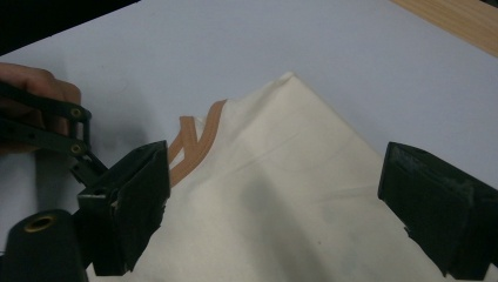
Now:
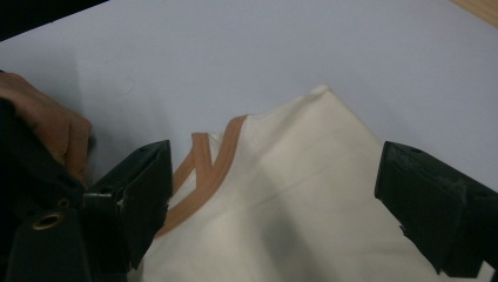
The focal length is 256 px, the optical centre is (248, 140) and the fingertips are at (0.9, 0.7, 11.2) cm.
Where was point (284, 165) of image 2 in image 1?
[259, 137]
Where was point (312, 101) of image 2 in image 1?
[280, 85]
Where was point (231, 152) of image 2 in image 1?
[214, 129]
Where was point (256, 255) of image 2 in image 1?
[236, 209]
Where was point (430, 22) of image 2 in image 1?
[380, 20]
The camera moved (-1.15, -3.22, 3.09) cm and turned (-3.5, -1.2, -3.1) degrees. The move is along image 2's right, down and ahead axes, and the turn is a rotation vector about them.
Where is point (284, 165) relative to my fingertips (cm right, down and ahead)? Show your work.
Match in image 1: (259, 137)
Lens distortion: small
With the camera's turn undone = (259, 137) rotated by (3.5, 1.2, 3.1) degrees = (265, 122)
Shift in y = 122 − 165 = -43 px
Pixels from centre = 122 − 140 = -18 px
Depth = (focal length × move down − pixels from centre × move ahead) ÷ shift = (256 × (-3.22) − (-18) × 3.09) ÷ (-43) = (-824.32 − (-55.62)) ÷ (-43) = -768.7 ÷ (-43) = 17.9 cm
Right of the camera = (x − centre x) × depth ÷ focal length = (284 − 248) × 17.9 ÷ 256 = 2.5 cm
Down from the camera = (y − centre y) × depth ÷ focal length = (165 − 140) × 17.9 ÷ 256 = 1.7 cm
Offset = (right, down, depth) − fingertips = (2.5, 1.7, 17.9) − (0.9, 0.7, 11.2) = (1.6, 1.0, 6.7) cm
Would closing now pinch that exact spot? no
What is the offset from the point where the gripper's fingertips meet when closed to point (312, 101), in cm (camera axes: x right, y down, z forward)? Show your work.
Match in image 1: (280, 85)
Lens distortion: small
With the camera's turn undone = (280, 85) rotated by (3.5, 1.2, 3.1) degrees = (289, 70)
Shift in y = 70 − 101 = -31 px
Pixels from centre = 70 − 140 = -70 px
Depth = (focal length × move down − pixels from centre × move ahead) ÷ shift = (256 × (-3.22) − (-70) × 3.09) ÷ (-31) = (-824.32 − (-216.3)) ÷ (-31) = -608.02 ÷ (-31) = 19.6 cm
Right of the camera = (x − centre x) × depth ÷ focal length = (312 − 248) × 19.6 ÷ 256 = 4.9 cm
Down from the camera = (y − centre y) × depth ÷ focal length = (101 − 140) × 19.6 ÷ 256 = -3.0 cm
Offset = (right, down, depth) − fingertips = (4.9, -3.0, 19.6) − (0.9, 0.7, 11.2) = (4.0, -3.7, 8.4) cm
Would closing now pinch that exact spot? no
